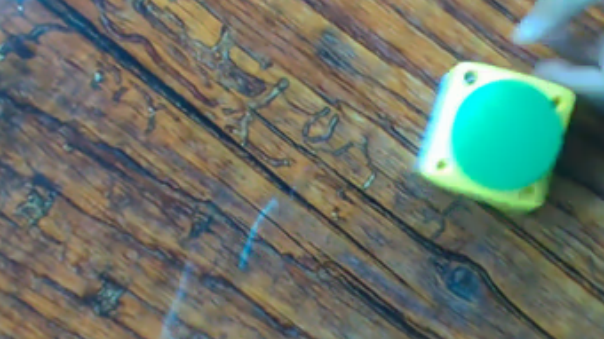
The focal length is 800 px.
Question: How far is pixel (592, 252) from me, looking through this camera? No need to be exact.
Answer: The distance from the camera to pixel (592, 252) is 0.52 m.

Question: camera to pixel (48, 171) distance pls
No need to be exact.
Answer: Pixel (48, 171) sits 0.53 m from the camera.

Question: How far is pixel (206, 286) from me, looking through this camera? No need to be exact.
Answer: The distance between the lens and pixel (206, 286) is 0.53 m.

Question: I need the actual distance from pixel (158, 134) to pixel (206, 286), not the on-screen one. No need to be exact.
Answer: The distance of pixel (158, 134) from pixel (206, 286) is about 0.11 m.

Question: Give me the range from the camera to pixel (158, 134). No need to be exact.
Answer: Looking through the camera, pixel (158, 134) is about 0.53 m away.

